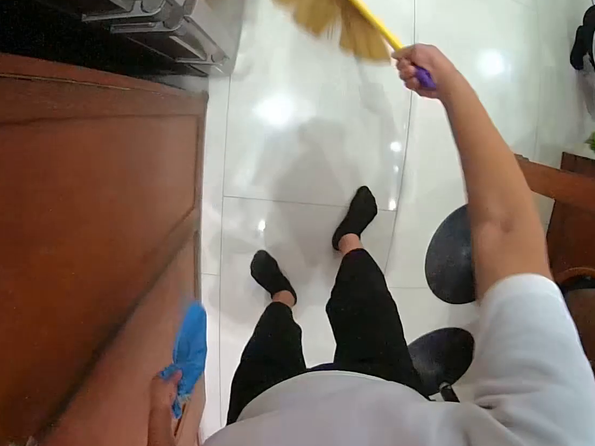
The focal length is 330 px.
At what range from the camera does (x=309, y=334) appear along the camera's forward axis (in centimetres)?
100.9

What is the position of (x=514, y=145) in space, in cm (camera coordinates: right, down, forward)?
(86.9, -28.8, 108.5)

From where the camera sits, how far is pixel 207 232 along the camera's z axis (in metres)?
1.128

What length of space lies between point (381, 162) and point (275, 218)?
1.313 feet

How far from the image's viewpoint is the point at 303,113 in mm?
1021

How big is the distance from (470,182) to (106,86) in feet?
1.670

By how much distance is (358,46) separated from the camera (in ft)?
3.088

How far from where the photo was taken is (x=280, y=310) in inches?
41.27

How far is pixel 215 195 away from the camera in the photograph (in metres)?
1.091

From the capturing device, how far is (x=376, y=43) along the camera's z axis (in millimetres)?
939

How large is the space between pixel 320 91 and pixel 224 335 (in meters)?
0.987

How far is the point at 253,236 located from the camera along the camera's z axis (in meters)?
1.141

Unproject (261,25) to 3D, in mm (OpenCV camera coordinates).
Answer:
(-106, -637, 933)

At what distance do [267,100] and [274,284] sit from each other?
63.9 cm

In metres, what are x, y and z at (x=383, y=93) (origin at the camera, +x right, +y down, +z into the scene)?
(0.287, -0.416, 0.998)

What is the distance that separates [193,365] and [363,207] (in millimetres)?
741

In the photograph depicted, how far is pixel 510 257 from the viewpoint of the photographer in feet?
0.885
